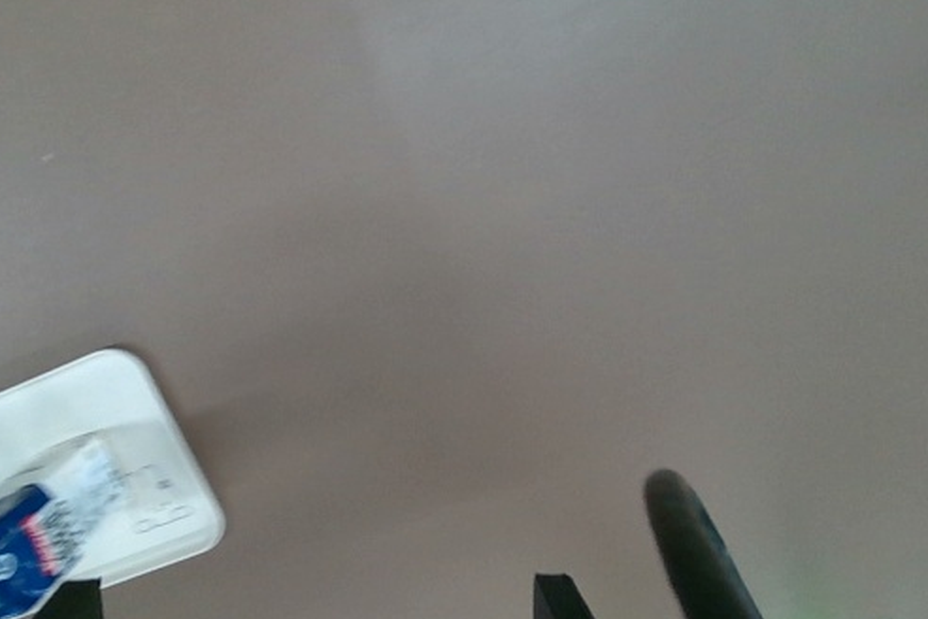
(1) I want to know how far the milk @ (x=0, y=561) is from the camera. Round it.
Solution: 52 centimetres
(2) Right or left: which way to slide the gripper toward the milk @ (x=0, y=561)?
Solution: Left
